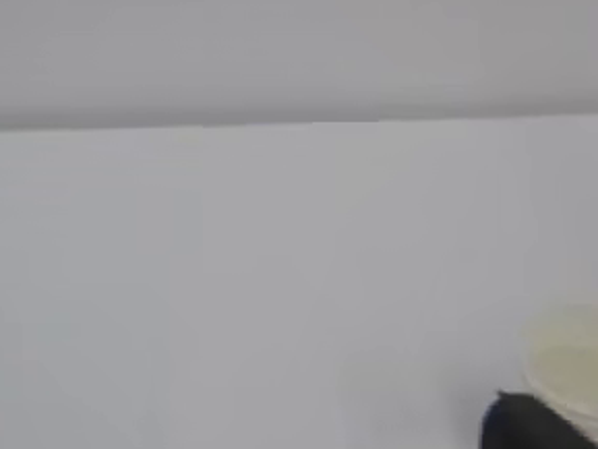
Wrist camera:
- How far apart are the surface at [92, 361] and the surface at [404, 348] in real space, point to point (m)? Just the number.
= 0.175
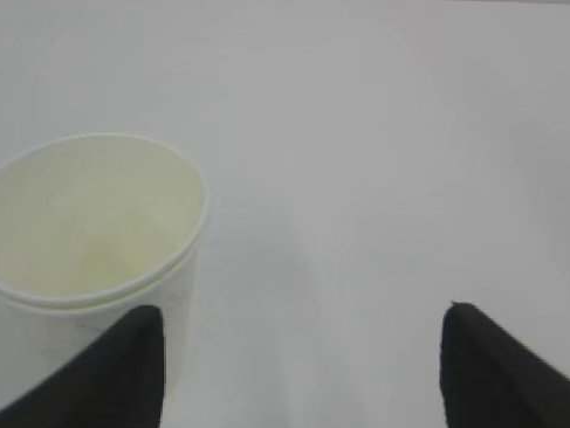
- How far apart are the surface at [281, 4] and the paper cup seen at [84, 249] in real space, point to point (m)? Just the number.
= 0.336
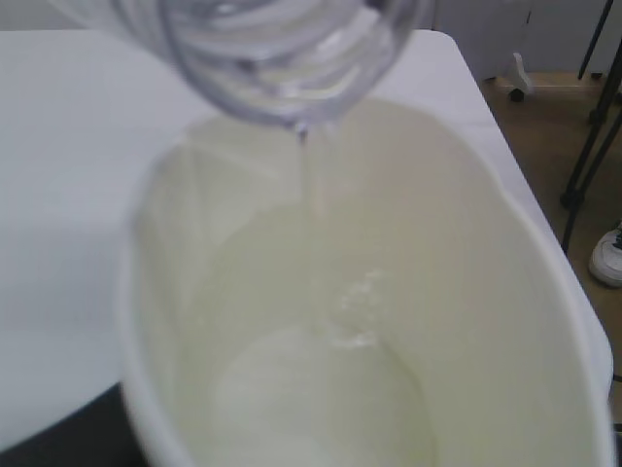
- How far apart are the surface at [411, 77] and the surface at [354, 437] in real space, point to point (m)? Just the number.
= 0.320
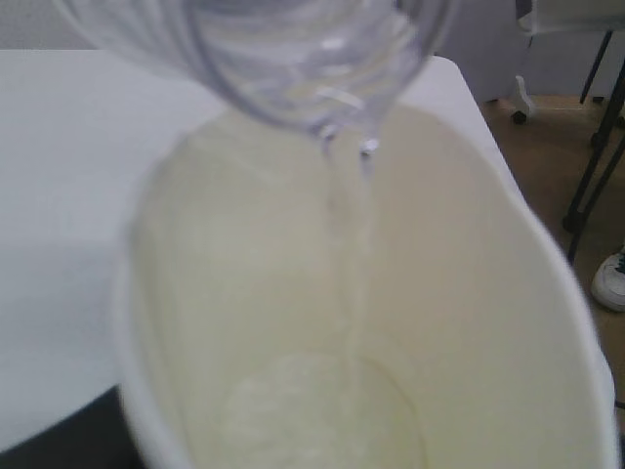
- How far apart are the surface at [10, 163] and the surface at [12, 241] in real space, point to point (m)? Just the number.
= 0.091
